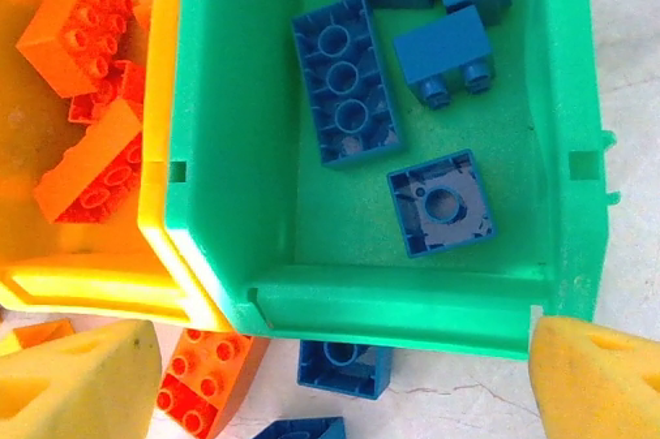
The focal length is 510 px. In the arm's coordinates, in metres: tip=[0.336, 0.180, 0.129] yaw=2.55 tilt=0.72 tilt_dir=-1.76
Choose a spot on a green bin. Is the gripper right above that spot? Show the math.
Green bin: at (381, 314)
Going straight down, the gripper lands at: (418, 305)
Error right in the picture ≈ -0.013 m
Error up in the picture ≈ -0.004 m
Picture right, in the arm's axes = (cos(yaw), sin(yaw)) = (cos(2.55), sin(2.55)) = (-0.830, 0.558)
Picture up, in the arm's axes = (-sin(yaw), cos(yaw)) = (-0.558, -0.830)
Move = error right × picture right + error up × picture up = -0.013 × (-0.830, 0.558) + (-0.004) × (-0.558, -0.830) = (0.013, -0.004) m
Goal = tip + move = (0.336, 0.180) + (0.013, -0.004) = (0.349, 0.176) m
Length of the move = √(0.013² + (-0.004)²) = 0.014 m
Lined up (within 0.02 m)? 0.014 < 0.02, so yes
